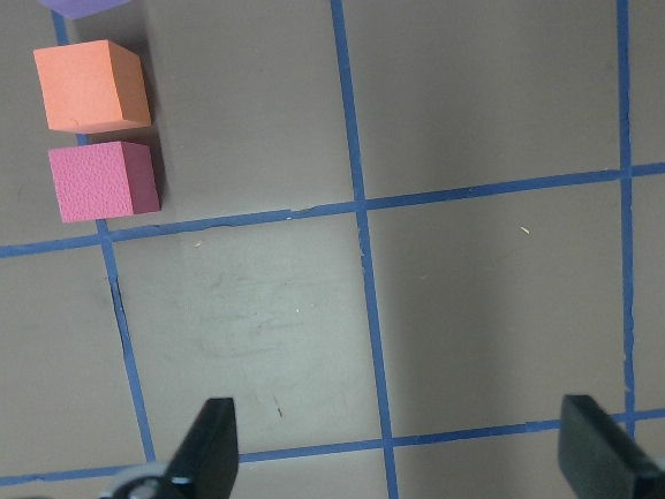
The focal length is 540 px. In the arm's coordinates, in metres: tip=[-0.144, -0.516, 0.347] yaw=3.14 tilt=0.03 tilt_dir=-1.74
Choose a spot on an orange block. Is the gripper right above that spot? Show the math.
Orange block: at (91, 81)
Spot straight below the gripper: (378, 250)
Gap right in the picture ~ -0.222 m
Gap up in the picture ~ 0.146 m
Picture right, in the arm's axes = (cos(yaw), sin(yaw)) = (cos(3.14), sin(3.14)) = (-1.000, 0.002)
Picture up, in the arm's axes = (-sin(yaw), cos(yaw)) = (-0.002, -1.000)
Move = gap right * picture right + gap up * picture up = -0.222 * (-1.000, 0.002) + 0.146 * (-0.002, -1.000) = (0.222, -0.146) m
Target = tip + move = (-0.144, -0.516) + (0.222, -0.146) = (0.078, -0.662) m
Distance to move = sqrt(0.222**2 + (-0.146)**2) = 0.266 m
Lined up (within 0.02 m)? 0.266 >= 0.02, so no
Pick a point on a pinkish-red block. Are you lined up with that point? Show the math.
Pinkish-red block: at (104, 181)
Spot straight below the gripper: (378, 250)
Gap right in the picture ~ -0.219 m
Gap up in the picture ~ 0.069 m
Picture right, in the arm's axes = (cos(yaw), sin(yaw)) = (cos(3.14), sin(3.14)) = (-1.000, 0.002)
Picture up, in the arm's axes = (-sin(yaw), cos(yaw)) = (-0.002, -1.000)
Move = gap right * picture right + gap up * picture up = -0.219 * (-1.000, 0.002) + 0.069 * (-0.002, -1.000) = (0.219, -0.069) m
Target = tip + move = (-0.144, -0.516) + (0.219, -0.069) = (0.075, -0.585) m
Distance to move = sqrt(0.219**2 + (-0.069)**2) = 0.230 m
Lined up (within 0.02 m)? 0.230 >= 0.02, so no
